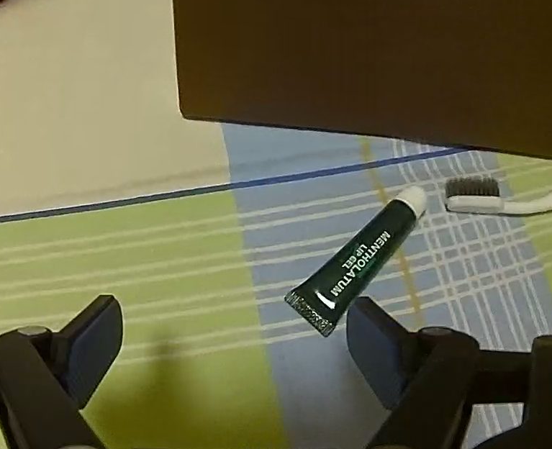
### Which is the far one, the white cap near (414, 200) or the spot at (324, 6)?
The white cap near (414, 200)

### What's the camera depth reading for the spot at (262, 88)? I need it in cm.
24 cm

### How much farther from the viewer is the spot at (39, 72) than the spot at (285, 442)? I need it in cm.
6 cm

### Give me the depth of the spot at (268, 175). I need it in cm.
26 cm

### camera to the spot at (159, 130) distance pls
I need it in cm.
26 cm

